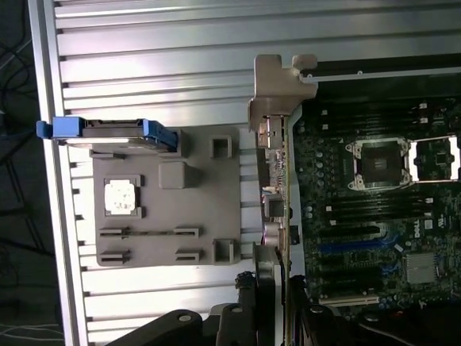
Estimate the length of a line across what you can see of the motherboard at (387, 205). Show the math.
True size ~ 30.5 cm
Edges: (382, 103), (393, 307)
Apparent size = sqrt((393 - 382)**2 + (307 - 103)**2) = 204 px
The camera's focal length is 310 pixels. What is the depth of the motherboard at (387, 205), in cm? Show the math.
Distance = focal length * true size / apparent size = 310 * 30.5 / 204 = 46.3 cm
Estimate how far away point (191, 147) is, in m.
0.466
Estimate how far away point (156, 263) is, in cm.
47.3
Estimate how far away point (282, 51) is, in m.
0.468
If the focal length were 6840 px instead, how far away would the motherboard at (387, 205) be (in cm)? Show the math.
Distance = focal length * true size / apparent size = 6840 * 30.5 / 204 = 1022.6 cm
